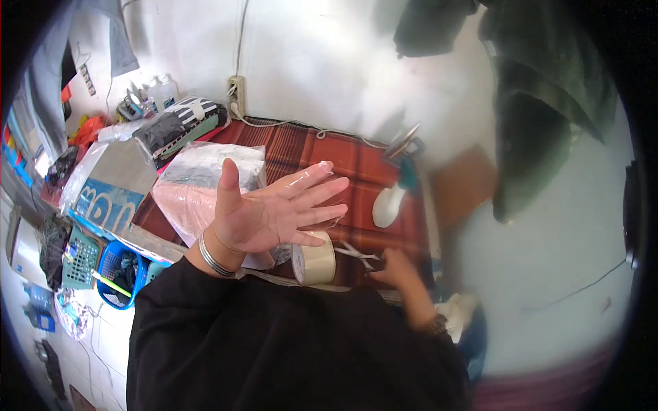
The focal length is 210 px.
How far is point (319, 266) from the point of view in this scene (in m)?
0.30

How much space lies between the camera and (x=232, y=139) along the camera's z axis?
2.459 ft

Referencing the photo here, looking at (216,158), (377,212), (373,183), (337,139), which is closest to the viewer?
(216,158)

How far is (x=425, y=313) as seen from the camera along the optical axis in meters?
0.34

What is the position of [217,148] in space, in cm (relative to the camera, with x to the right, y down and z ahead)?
(-19.7, -13.0, 36.8)

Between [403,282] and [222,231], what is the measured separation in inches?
14.50

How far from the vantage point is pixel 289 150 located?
75.8cm

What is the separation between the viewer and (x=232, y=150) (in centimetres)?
36.6

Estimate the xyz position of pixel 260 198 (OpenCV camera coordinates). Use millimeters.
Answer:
(-60, -17, 218)

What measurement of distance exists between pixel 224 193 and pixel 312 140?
67.0 cm

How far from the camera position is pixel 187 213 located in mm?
299

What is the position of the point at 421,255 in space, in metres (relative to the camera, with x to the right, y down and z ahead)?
(0.337, 0.133, 0.611)

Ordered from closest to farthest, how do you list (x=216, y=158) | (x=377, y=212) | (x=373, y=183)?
(x=216, y=158) → (x=377, y=212) → (x=373, y=183)

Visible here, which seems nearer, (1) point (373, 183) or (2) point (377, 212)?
(2) point (377, 212)

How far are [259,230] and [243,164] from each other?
13.9cm

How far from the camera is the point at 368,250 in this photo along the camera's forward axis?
59.5 centimetres

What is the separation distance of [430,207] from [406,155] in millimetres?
235

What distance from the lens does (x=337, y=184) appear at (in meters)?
0.23

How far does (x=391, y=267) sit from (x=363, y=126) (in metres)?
0.62

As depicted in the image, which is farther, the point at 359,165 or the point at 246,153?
the point at 359,165

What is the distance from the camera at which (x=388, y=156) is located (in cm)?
78.1

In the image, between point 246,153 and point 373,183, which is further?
point 373,183

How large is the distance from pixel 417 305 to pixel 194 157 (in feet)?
1.71
